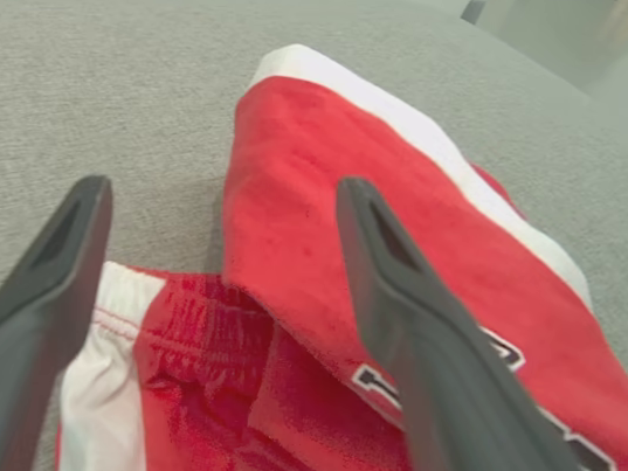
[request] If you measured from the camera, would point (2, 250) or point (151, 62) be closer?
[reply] point (2, 250)
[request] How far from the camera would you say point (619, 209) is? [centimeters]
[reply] 37.8 cm
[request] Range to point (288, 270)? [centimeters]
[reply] 14.7 cm
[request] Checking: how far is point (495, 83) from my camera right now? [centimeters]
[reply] 45.7 cm
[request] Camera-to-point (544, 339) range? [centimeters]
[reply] 16.2 cm
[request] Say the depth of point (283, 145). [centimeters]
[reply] 17.1 cm
